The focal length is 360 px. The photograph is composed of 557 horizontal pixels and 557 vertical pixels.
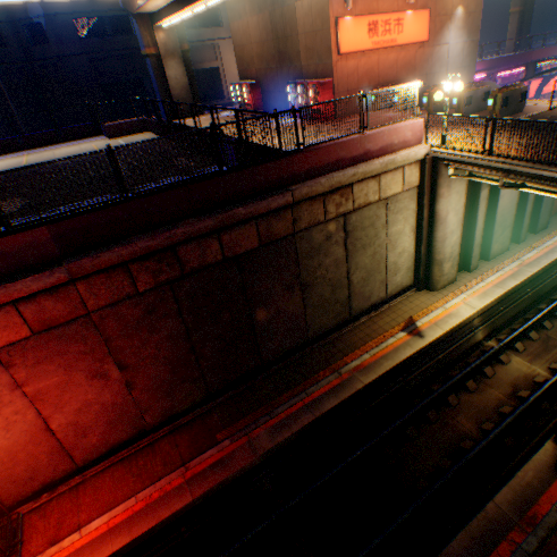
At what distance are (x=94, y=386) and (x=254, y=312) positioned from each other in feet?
16.0

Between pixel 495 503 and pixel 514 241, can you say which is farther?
pixel 514 241

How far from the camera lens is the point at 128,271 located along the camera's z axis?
9.38 metres

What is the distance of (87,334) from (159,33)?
24.8m

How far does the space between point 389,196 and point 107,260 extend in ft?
31.0

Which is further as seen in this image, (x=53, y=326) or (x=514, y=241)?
(x=514, y=241)

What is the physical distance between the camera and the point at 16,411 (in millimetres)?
9514

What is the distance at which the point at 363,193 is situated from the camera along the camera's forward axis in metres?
12.2

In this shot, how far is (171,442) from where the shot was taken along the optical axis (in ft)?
38.0

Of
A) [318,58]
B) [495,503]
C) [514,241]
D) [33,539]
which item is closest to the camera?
[495,503]

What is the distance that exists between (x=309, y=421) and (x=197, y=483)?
11.5 feet

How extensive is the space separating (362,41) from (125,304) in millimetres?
18026

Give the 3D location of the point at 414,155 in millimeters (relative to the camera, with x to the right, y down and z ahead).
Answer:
(4887, -4383, 12484)

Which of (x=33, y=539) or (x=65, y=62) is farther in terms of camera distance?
(x=65, y=62)

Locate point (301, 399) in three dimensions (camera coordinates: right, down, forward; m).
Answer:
(0.79, 3.96, 12.04)

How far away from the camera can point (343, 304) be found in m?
14.1

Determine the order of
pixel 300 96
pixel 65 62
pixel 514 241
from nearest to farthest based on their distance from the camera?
pixel 514 241 < pixel 300 96 < pixel 65 62

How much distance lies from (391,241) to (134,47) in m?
34.0

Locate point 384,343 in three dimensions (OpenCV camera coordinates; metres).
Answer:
(4.01, 2.41, 13.53)

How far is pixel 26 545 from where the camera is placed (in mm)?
9841

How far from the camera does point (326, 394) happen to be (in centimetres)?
1207

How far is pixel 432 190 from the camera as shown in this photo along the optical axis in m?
13.4

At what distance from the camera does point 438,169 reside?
12822 mm
